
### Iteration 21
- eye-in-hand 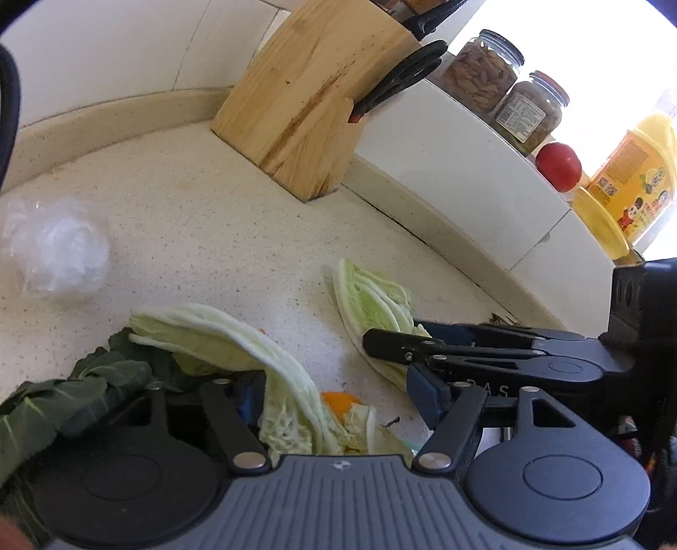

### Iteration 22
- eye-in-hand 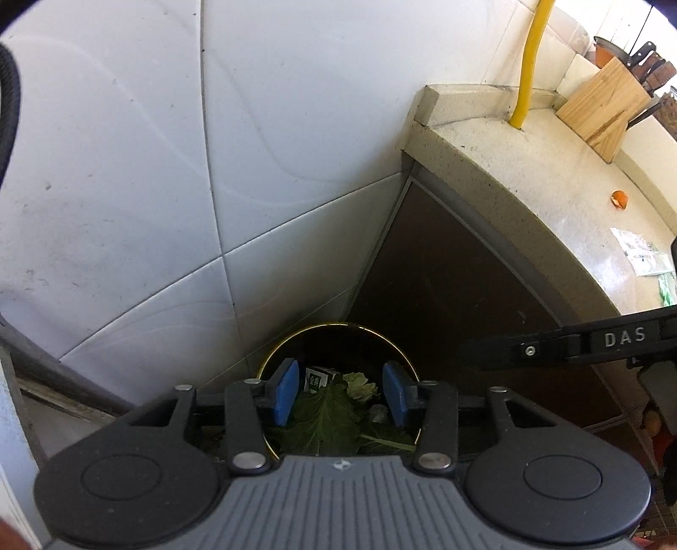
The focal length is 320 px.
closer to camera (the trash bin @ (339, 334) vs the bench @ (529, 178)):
bench
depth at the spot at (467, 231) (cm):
32
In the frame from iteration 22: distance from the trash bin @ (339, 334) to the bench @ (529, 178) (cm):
34
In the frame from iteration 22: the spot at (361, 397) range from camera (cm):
52
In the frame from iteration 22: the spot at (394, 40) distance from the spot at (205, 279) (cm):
24
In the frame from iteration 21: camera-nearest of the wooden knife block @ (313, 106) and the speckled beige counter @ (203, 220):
speckled beige counter
